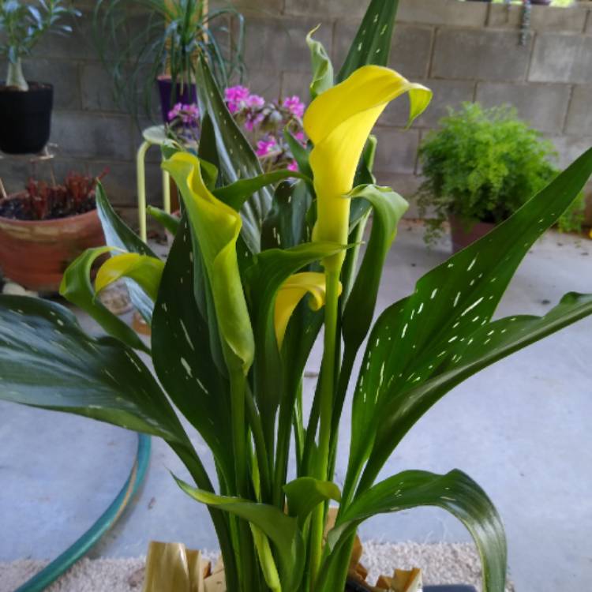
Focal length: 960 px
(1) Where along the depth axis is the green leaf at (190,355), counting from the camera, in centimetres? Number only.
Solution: 91.8
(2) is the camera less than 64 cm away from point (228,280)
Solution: No.
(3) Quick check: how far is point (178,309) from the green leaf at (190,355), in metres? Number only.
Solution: 0.046
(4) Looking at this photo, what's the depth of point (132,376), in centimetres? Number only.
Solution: 89.4
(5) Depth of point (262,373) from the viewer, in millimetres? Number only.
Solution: 890
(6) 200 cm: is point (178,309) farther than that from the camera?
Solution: No.
